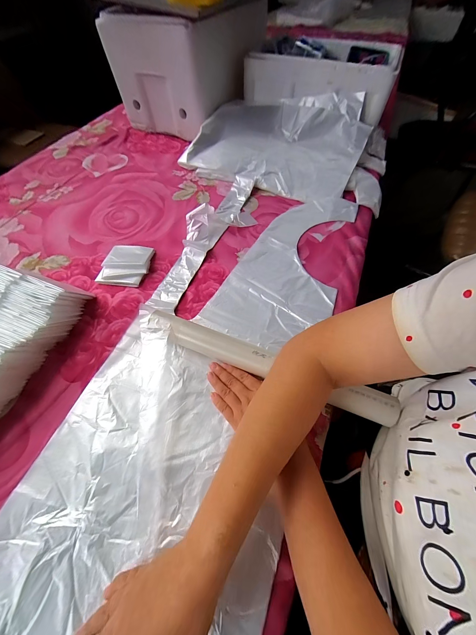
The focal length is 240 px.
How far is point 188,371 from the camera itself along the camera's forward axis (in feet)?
1.17

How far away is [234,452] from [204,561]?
0.261ft

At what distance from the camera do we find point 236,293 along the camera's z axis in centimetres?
42.8

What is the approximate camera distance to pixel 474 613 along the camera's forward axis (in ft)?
0.46

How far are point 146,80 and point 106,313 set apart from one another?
25.12 inches

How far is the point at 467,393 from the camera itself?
0.19 m

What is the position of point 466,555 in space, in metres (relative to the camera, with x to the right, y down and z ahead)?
(0.151, 0.157, 0.157)

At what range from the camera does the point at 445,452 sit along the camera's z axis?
18.2 cm

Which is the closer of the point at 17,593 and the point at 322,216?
the point at 17,593

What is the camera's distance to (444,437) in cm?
18.1

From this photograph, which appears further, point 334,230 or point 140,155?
point 140,155

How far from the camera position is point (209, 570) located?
0.611 ft

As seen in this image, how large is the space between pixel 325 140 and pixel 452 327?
0.67m

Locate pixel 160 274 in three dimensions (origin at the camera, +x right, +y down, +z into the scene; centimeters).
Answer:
(-14.9, -8.1, 45.5)

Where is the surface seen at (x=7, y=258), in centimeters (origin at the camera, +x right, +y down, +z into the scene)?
(-46.0, -11.8, 47.5)

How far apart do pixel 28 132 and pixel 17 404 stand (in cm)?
140.9

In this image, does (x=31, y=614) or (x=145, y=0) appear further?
(x=145, y=0)

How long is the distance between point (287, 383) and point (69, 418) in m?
0.30

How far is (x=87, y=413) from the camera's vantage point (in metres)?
0.32

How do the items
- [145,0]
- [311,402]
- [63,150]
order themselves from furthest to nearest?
[63,150], [145,0], [311,402]

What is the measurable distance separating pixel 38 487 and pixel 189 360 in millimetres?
226

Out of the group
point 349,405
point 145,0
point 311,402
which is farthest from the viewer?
point 145,0

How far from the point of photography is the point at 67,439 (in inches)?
12.12
